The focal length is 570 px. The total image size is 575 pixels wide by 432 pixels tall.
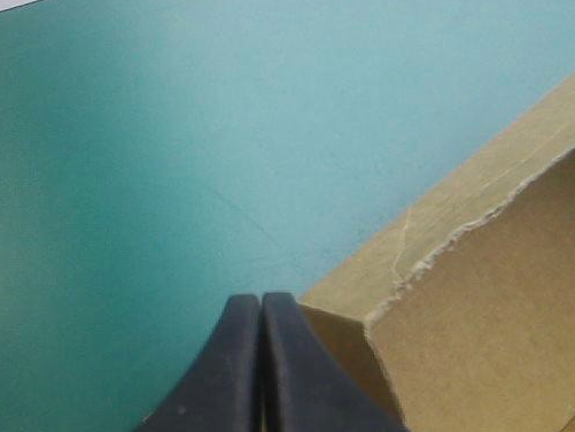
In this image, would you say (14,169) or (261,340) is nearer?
(261,340)

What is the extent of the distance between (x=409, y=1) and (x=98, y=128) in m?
0.28

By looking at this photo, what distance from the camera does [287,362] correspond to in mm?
89

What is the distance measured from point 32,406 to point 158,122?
0.719 ft

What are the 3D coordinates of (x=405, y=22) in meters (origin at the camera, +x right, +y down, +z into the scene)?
(0.098, -0.162, 0.473)

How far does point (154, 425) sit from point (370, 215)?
35.5 cm

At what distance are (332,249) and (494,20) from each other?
0.24 meters

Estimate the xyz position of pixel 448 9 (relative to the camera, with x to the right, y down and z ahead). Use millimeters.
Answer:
(133, -172, 476)

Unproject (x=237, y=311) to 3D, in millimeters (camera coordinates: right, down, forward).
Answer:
(-9, 18, 107)

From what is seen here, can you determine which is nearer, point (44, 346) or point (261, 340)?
point (261, 340)

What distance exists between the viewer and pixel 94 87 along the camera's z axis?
44.7 cm

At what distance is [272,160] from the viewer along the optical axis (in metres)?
0.44

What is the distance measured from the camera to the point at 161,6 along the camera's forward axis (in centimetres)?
47.4

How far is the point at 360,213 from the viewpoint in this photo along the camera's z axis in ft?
1.38

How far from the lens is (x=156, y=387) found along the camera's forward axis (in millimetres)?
376

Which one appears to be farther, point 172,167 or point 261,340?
point 172,167

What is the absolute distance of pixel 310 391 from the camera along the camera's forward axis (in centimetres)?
8.1

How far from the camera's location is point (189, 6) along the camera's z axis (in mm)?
477

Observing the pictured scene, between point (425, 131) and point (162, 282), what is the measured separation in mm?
227

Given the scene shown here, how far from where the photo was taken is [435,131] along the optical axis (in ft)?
1.44

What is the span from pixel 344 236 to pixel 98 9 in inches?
11.11
